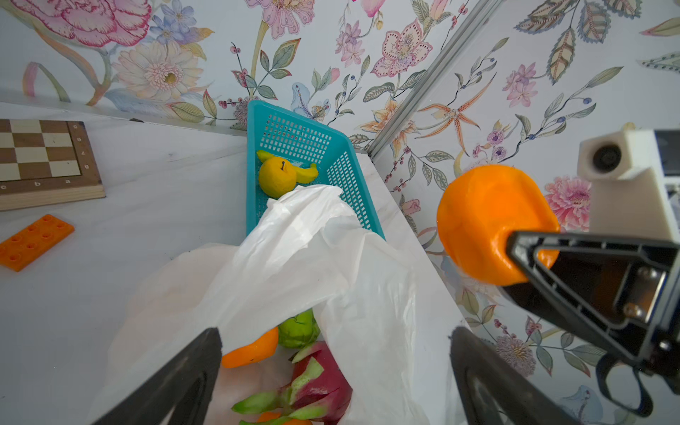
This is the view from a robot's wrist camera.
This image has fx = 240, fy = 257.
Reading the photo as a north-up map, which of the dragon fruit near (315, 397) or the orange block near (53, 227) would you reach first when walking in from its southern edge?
the dragon fruit
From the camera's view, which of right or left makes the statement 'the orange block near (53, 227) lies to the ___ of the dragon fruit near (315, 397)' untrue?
right
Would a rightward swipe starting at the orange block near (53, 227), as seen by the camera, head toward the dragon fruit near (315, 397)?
yes
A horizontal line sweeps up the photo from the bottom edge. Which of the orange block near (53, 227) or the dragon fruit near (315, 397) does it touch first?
the dragon fruit
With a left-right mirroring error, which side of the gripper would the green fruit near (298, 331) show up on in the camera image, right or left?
right
